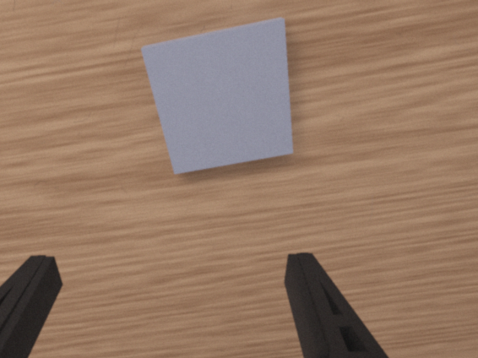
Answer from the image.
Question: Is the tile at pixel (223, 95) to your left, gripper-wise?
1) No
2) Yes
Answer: 1

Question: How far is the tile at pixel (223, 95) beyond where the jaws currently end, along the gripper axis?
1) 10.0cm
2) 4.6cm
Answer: 1

